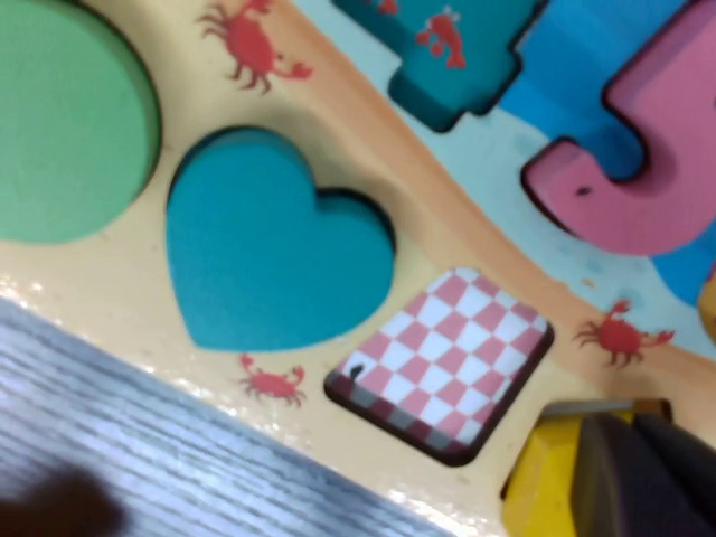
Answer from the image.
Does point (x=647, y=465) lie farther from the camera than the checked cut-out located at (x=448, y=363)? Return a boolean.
False
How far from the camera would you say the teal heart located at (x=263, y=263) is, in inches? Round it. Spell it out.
Four inches.
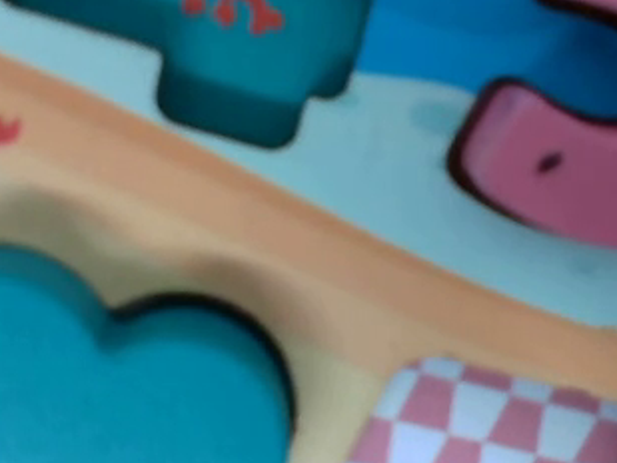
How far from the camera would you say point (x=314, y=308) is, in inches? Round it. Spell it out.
Four inches.
